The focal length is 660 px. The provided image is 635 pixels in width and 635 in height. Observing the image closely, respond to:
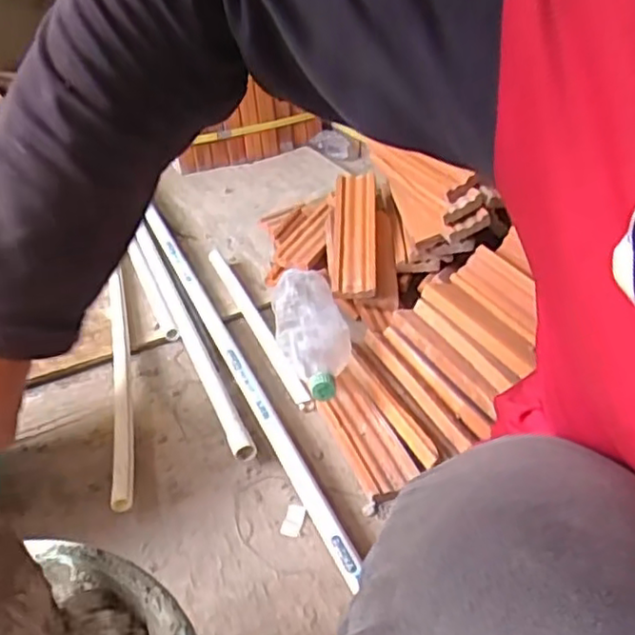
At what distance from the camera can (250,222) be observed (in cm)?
122.3

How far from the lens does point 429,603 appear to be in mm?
183

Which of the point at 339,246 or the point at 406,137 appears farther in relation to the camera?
the point at 339,246

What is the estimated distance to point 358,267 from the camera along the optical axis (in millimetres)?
949

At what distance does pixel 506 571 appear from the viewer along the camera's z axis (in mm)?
174

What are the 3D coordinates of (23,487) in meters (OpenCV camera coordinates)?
(-0.324, 0.188, 0.728)

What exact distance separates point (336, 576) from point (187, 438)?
0.807 ft

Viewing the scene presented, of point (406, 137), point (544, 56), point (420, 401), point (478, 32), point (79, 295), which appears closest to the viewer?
point (544, 56)

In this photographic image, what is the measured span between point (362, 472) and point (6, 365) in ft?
1.542

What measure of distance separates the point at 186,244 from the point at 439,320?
0.499m

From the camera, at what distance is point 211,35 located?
33.3cm

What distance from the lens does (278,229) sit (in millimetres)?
1106

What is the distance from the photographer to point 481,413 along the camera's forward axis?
751mm

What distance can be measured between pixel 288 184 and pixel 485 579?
1.206 m

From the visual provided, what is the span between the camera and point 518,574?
0.172 meters

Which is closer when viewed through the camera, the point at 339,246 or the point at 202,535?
the point at 202,535

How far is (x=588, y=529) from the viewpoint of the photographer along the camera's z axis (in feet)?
0.607

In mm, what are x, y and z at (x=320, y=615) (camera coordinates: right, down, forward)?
(3, 274, 608)

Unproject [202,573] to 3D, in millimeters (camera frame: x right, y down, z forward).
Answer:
(-112, 249, 644)

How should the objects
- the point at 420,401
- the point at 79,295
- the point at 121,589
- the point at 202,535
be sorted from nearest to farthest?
the point at 79,295, the point at 121,589, the point at 202,535, the point at 420,401

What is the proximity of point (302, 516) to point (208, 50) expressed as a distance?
49.9 centimetres

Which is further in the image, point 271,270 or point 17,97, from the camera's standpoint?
point 271,270

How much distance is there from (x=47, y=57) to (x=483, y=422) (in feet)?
1.907
